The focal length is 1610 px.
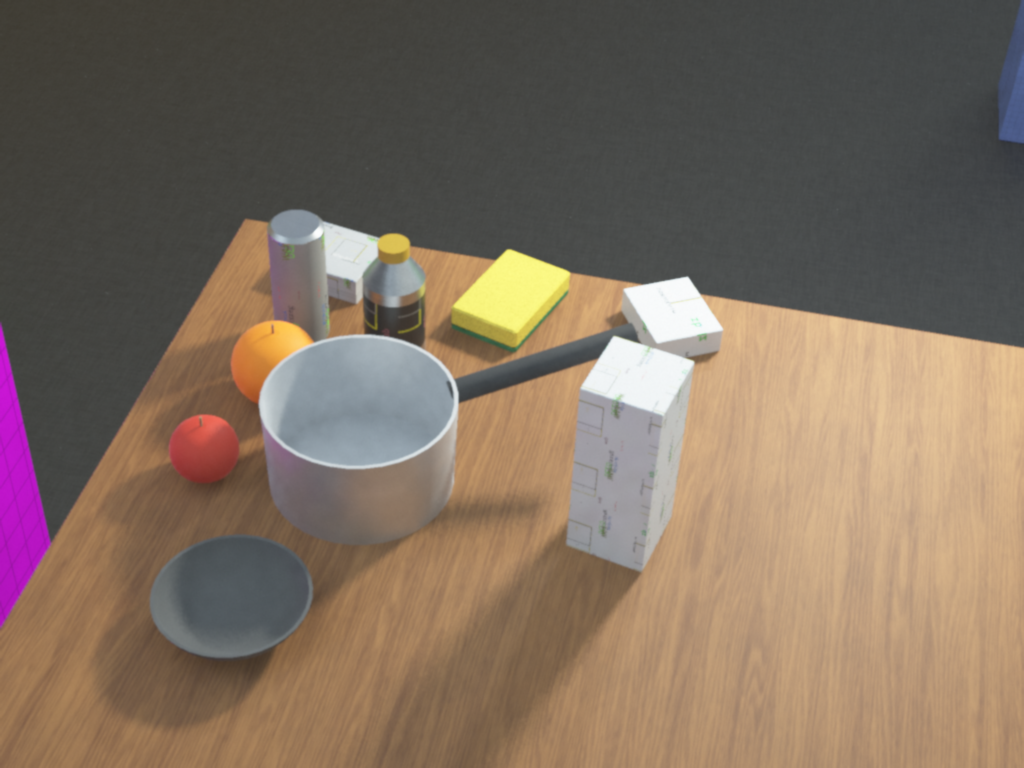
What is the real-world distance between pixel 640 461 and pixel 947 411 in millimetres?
401

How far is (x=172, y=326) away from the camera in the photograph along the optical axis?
8.608 feet

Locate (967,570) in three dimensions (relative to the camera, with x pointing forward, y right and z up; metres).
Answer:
(1.386, 0.392, -0.161)

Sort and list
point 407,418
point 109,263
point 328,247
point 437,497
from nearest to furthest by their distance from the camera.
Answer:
point 437,497 < point 407,418 < point 328,247 < point 109,263

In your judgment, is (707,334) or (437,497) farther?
(707,334)

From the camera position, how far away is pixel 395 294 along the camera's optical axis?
1.496 m

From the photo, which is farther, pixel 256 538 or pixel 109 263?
pixel 109 263

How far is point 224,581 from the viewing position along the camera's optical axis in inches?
52.67

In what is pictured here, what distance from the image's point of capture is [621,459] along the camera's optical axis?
1.297m

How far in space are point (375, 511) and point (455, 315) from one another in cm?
29.6

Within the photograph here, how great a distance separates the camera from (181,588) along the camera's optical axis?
4.328ft

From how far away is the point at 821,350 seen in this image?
1599 millimetres

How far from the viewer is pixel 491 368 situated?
1407mm

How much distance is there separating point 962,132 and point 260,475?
211.5cm

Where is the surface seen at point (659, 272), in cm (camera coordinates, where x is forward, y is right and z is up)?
(277.9, 25.5, 19.3)

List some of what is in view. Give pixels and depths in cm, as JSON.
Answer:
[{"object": "can", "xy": [299, 271], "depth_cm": 150.3}, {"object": "bottle", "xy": [395, 293], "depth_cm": 149.6}]

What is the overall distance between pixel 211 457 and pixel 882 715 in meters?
0.600

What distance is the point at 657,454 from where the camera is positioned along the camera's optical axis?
1277mm
